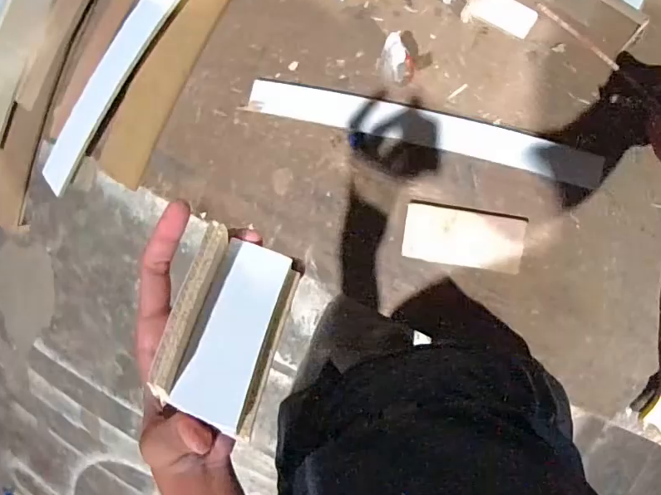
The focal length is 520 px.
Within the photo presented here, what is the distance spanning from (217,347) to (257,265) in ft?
0.158

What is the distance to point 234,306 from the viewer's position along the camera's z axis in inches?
9.87

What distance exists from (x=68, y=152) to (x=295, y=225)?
37.8 centimetres

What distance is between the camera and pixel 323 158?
664mm

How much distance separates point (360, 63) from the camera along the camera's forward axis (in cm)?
64.2

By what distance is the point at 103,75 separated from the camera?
2.254ft

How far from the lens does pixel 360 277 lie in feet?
2.193

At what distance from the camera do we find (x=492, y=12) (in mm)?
580

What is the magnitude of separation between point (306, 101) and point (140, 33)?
276 mm

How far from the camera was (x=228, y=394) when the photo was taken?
0.230m

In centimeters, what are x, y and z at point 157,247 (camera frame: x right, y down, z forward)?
(-10.2, -0.1, 28.9)

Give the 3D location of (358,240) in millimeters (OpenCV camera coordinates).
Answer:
(36, -9, 668)

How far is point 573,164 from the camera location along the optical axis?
23.00 inches

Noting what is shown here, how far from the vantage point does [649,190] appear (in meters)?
0.566

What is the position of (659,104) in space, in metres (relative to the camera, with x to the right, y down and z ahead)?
(0.413, -0.193, 0.546)
